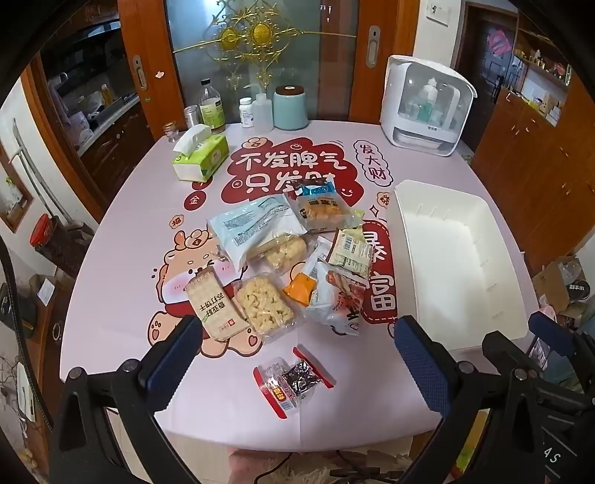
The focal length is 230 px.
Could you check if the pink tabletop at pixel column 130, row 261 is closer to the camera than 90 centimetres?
Yes.
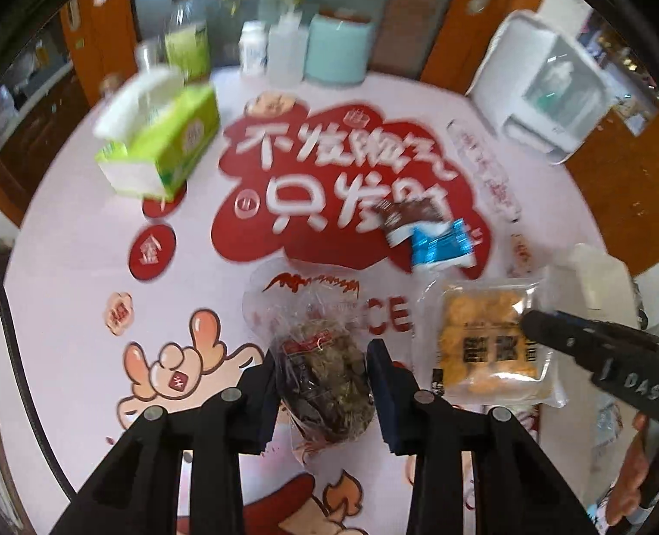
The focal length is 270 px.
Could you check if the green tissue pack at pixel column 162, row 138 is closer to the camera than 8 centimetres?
No.
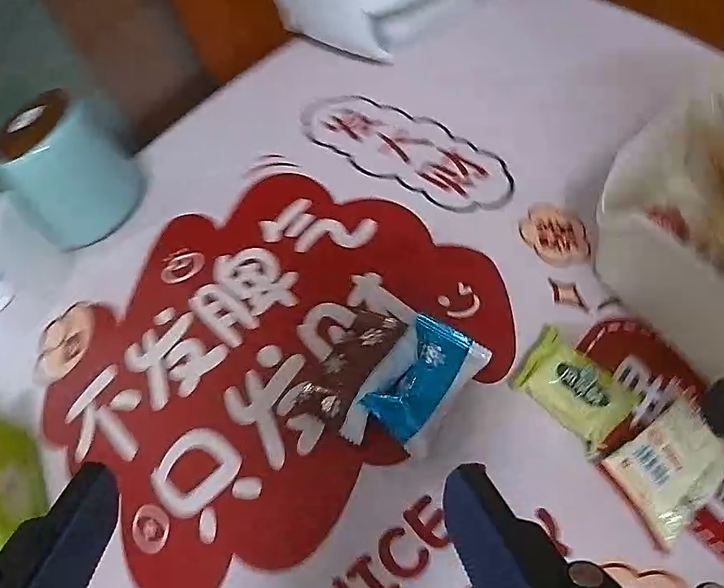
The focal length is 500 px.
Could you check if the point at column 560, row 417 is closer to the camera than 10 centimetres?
No.
